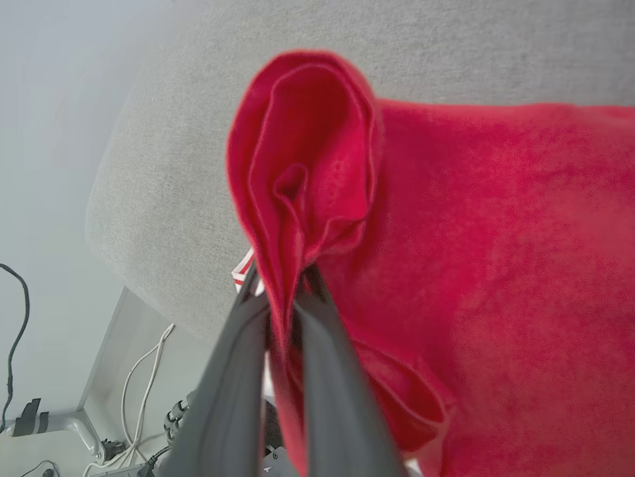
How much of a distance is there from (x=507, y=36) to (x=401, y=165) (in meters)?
0.090

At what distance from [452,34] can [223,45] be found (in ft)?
0.835

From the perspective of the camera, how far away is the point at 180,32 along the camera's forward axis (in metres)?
0.447

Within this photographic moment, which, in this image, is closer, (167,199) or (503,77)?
(503,77)

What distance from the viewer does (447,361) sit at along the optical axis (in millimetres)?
140

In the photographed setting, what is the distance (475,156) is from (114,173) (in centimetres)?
46.2

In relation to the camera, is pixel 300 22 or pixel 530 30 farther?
pixel 300 22

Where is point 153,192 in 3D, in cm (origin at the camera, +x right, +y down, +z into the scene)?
(-18.7, -5.3, 34.9)

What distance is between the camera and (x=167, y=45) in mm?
460

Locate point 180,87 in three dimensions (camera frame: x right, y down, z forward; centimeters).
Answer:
(-16.8, -18.5, 37.7)

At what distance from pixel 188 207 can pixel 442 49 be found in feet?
0.787

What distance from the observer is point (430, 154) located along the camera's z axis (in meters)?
0.157

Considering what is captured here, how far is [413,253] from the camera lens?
0.154 metres

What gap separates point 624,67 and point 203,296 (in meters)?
0.290

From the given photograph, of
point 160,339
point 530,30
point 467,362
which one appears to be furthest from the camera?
point 160,339

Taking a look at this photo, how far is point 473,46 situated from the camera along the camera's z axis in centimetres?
18.1

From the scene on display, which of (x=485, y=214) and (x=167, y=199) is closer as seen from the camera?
(x=485, y=214)

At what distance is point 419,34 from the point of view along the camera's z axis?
20.2 cm

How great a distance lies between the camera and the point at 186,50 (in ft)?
1.325

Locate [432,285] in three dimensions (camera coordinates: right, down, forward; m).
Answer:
(0.050, 0.020, 0.149)

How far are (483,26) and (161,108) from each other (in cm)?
36.2

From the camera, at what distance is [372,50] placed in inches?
8.61

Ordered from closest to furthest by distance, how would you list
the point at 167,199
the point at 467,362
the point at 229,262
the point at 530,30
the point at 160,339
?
the point at 467,362, the point at 530,30, the point at 229,262, the point at 167,199, the point at 160,339
